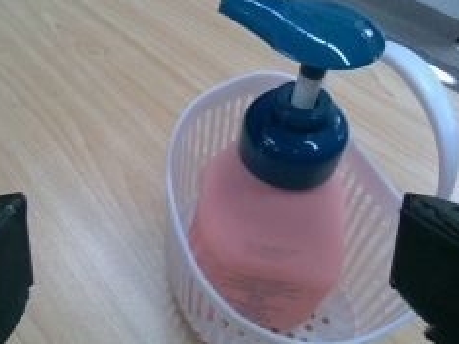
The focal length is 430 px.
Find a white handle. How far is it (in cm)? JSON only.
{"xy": [399, 57], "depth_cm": 15.4}
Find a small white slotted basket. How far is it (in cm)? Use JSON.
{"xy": [364, 309], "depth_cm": 21.9}
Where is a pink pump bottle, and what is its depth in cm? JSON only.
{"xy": [266, 231], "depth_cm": 16.4}
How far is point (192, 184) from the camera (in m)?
0.23
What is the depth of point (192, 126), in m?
0.21
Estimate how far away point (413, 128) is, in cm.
33.2
